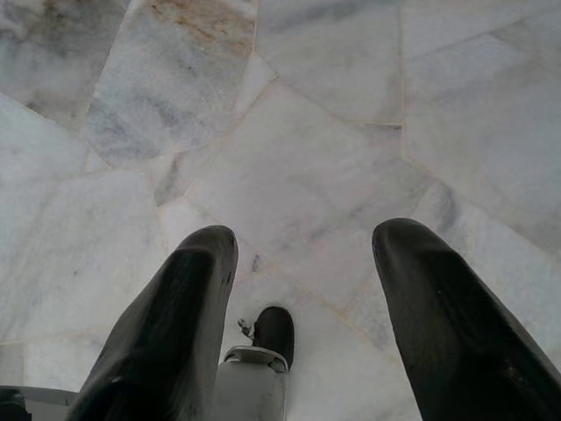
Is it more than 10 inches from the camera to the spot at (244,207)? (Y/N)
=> Y
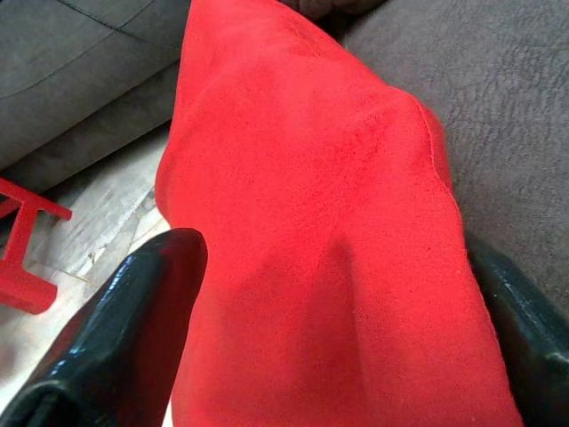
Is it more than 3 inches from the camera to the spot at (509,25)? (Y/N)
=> Y
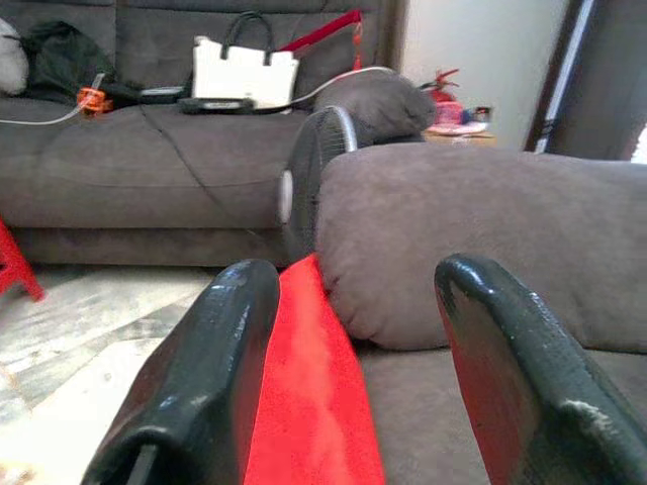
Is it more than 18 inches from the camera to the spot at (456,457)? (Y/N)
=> N
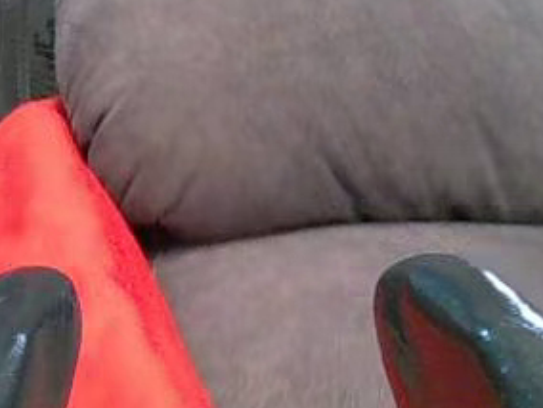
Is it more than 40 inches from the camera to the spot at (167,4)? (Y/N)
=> N
